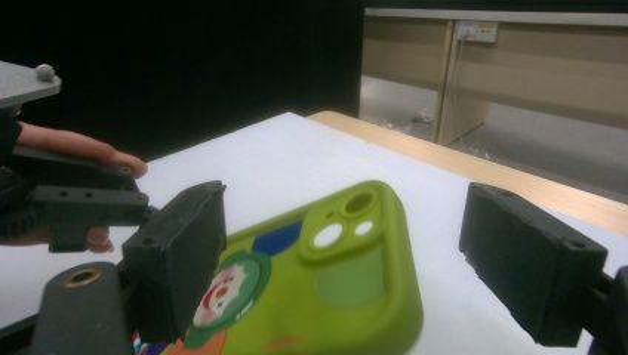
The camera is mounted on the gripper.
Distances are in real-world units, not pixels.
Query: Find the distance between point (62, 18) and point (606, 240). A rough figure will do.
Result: 100cm
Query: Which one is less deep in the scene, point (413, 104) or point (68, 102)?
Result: point (68, 102)
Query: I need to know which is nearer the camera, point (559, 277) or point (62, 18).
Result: point (559, 277)
